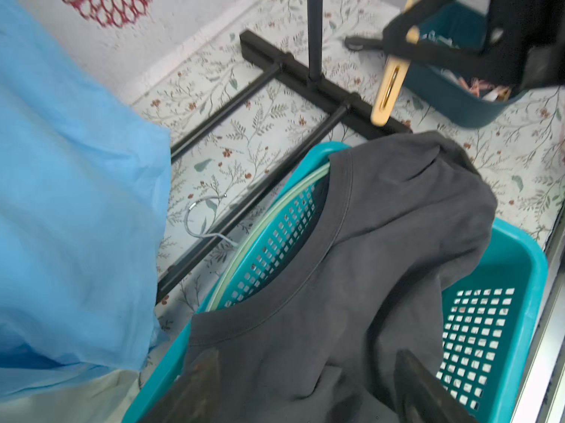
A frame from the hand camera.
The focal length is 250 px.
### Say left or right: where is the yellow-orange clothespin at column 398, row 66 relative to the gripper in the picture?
Right.

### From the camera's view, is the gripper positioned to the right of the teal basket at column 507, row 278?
Nope.

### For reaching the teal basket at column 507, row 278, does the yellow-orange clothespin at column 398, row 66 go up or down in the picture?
Down.

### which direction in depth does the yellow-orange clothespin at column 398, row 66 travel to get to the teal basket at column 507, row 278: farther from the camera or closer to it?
Farther.

